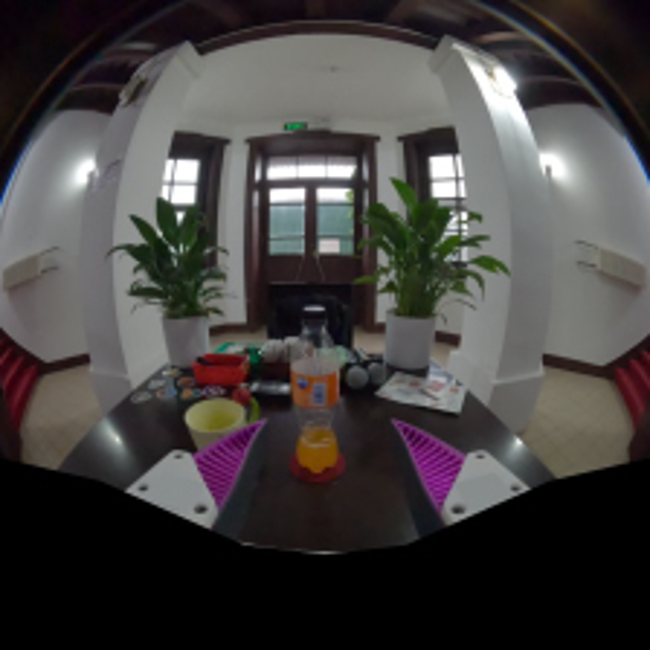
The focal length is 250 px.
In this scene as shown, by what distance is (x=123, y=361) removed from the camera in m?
1.058

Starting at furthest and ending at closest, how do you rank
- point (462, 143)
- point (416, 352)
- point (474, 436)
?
point (462, 143), point (416, 352), point (474, 436)

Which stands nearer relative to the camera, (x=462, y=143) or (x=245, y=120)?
(x=462, y=143)

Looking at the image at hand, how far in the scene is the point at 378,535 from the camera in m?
0.217

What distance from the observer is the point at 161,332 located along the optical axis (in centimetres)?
146.2

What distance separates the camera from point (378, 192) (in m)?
3.103

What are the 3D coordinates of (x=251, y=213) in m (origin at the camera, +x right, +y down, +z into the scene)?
(-1.041, -1.516, 3.150)

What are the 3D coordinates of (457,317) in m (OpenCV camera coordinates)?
(1.707, -0.076, 3.017)

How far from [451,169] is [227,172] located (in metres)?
3.126

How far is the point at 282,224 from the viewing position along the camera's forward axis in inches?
140.16

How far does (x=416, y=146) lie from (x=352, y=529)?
13.295 feet

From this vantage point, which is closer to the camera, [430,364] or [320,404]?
[320,404]

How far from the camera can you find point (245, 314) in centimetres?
357.3

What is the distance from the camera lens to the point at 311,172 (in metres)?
3.336

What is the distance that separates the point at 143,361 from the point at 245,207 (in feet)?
8.628

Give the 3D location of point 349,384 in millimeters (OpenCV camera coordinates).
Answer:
(55, 145, 591)

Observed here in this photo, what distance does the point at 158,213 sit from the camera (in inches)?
21.87

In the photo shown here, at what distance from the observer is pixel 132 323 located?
114.0 cm

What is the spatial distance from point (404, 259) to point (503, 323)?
75.4 centimetres

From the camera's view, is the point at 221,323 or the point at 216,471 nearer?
the point at 216,471

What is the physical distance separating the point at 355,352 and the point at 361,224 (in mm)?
3131

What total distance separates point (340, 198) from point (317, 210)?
1.287 ft

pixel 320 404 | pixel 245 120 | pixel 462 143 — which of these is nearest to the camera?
pixel 320 404
